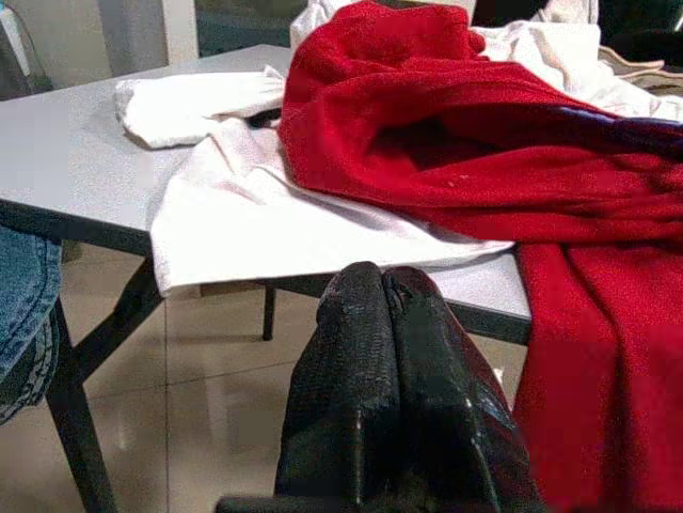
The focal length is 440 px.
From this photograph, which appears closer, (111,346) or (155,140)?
(155,140)

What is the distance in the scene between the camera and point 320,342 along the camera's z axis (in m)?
0.069

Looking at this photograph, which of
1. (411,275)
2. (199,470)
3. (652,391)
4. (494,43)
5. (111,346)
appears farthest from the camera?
(199,470)

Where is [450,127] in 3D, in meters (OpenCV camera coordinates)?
(0.055, -0.065, 0.223)

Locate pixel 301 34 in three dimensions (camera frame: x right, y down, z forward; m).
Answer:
(-0.036, -0.186, 0.367)

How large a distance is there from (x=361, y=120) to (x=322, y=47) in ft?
0.264

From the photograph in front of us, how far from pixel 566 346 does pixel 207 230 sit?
159 millimetres

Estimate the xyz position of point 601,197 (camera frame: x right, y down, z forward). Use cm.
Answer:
(11.7, -2.6, 19.5)

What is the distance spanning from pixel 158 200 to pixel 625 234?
23.3 centimetres

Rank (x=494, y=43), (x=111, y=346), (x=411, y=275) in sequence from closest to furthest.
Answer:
(x=411, y=275) → (x=494, y=43) → (x=111, y=346)

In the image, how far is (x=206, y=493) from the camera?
817mm

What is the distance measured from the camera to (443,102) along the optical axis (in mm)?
205

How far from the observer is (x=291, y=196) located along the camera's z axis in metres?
0.228

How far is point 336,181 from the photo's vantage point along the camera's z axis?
0.698 feet

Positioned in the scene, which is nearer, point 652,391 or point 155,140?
point 652,391

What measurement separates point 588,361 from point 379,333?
5.61 inches

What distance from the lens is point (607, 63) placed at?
42.5 centimetres

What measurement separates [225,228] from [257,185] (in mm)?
38

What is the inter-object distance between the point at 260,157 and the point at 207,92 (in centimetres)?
11.2

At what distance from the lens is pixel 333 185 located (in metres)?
0.215

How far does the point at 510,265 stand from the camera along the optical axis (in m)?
0.209

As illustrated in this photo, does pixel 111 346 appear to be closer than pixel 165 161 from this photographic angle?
No

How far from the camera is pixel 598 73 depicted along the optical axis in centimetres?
33.9
